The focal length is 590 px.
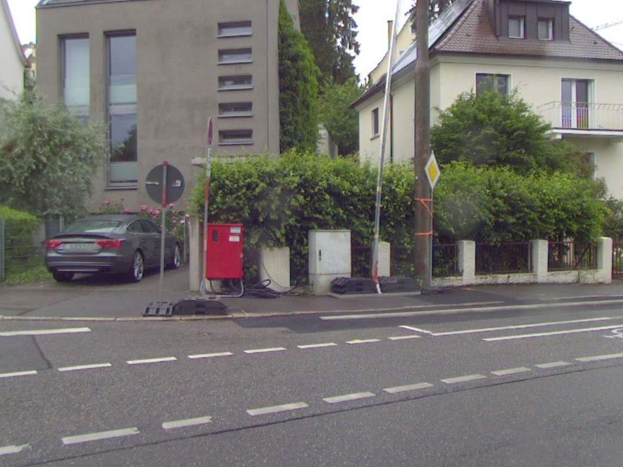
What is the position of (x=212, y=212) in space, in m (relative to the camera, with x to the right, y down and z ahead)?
(-1.96, -0.40, 11.55)

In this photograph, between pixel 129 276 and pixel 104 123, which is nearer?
pixel 129 276

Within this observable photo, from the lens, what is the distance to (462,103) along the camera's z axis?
19.8 m

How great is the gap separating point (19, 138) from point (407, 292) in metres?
10.1

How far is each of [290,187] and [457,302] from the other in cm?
374

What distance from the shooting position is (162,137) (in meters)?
18.6

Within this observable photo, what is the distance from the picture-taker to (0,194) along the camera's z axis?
585 inches

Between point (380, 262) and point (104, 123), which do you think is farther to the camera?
point (104, 123)

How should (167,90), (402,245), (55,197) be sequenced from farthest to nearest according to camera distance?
(167,90)
(55,197)
(402,245)

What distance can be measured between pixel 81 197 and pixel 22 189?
1465 millimetres

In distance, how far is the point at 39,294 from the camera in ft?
32.8

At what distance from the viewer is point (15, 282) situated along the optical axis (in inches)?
450

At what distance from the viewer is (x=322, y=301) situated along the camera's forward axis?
1123cm

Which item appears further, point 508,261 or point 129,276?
point 508,261

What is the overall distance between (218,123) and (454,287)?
9.33 meters

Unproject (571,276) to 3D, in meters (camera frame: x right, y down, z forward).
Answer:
(6.67, 1.05, 15.56)

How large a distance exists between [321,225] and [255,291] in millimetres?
1858

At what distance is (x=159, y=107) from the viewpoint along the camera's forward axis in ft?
60.8

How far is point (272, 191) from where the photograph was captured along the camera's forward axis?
11.4 m

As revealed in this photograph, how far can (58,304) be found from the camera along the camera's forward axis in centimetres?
894

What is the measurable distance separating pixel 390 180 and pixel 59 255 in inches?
275

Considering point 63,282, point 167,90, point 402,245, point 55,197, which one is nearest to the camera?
point 63,282

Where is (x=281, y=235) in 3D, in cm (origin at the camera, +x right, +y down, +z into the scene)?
(-62, 3, 1174)
